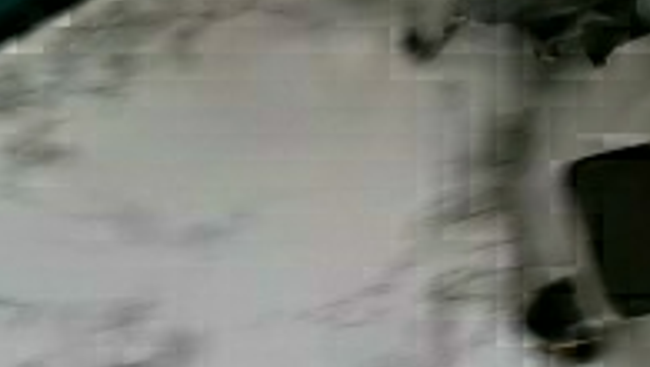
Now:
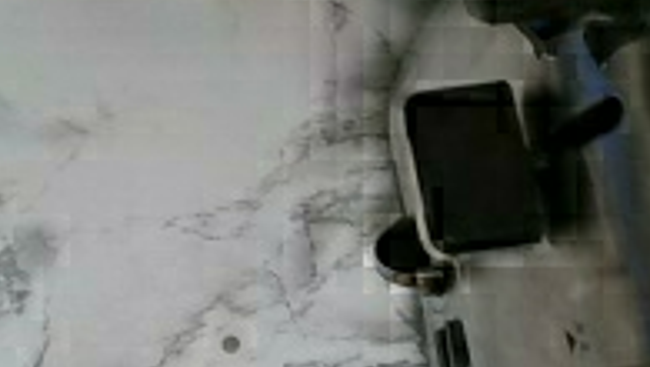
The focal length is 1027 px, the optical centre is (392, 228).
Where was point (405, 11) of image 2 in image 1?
[514, 84]
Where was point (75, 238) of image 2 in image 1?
[215, 338]
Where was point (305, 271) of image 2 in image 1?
[438, 352]
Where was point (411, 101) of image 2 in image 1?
[561, 171]
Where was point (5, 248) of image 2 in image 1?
[149, 354]
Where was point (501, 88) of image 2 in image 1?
out of view
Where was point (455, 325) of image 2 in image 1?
out of view
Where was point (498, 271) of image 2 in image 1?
out of view
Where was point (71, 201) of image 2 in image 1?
[209, 303]
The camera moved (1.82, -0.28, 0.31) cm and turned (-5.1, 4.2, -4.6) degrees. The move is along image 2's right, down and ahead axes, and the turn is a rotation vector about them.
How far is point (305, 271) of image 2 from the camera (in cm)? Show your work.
In image 1: (438, 352)
Lens distortion: small
Without the rotation = (438, 352) rotated by (5.1, -4.2, 4.6) degrees = (356, 260)
Disparity in x = 356 - 305 = 51 px
Pixels from centre = 356 - 392 = -36 px
Depth = (focal length · move right - pixels from centre · move ahead) / disparity = (1027 · 1.82 - (-36) · 0.31) / 51 = (1869.14 - (-11.16)) / 51 = 1880.3 / 51 = 36.9 cm
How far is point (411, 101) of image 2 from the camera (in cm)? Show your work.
In image 1: (561, 171)
Lens distortion: small
Without the rotation = (561, 171) rotated by (5.1, -4.2, 4.6) degrees = (493, 90)
Disparity in x = 493 - 411 = 82 px
Pixels from centre = 493 - 392 = 101 px
Depth = (focal length · move right - pixels from centre · move ahead) / disparity = (1027 · 1.82 - 101 · 0.31) / 82 = (1869.14 - 31.31) / 82 = 1837.83 / 82 = 22.4 cm
